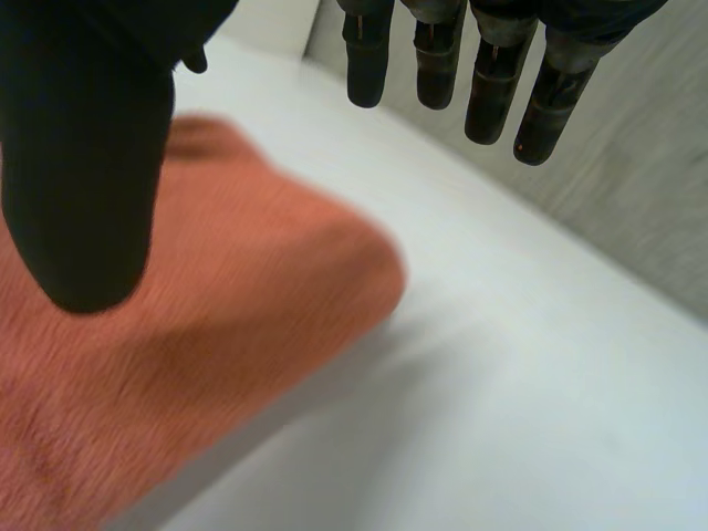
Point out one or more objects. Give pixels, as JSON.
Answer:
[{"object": "cloth", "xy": [200, 333]}]

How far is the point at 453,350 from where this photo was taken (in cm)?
27.3

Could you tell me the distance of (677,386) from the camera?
1.154ft

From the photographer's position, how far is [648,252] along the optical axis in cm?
53.0

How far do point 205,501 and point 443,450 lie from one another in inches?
4.37

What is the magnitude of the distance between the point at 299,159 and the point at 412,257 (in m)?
0.156

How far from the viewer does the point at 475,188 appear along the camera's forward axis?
1.904ft

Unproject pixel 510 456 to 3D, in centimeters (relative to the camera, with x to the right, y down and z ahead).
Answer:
(8.2, 9.9, 22.1)

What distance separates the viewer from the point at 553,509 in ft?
0.673

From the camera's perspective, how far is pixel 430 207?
0.458 m

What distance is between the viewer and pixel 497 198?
1.936 ft

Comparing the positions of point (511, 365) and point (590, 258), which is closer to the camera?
point (511, 365)

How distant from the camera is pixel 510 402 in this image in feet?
0.835

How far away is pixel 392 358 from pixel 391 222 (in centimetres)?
16.9

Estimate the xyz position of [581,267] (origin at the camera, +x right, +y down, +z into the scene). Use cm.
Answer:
(26.4, 0.6, 49.5)

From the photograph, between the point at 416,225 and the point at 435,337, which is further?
the point at 416,225

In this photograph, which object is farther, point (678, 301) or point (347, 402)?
point (678, 301)

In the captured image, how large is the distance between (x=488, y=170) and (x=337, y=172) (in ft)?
1.032
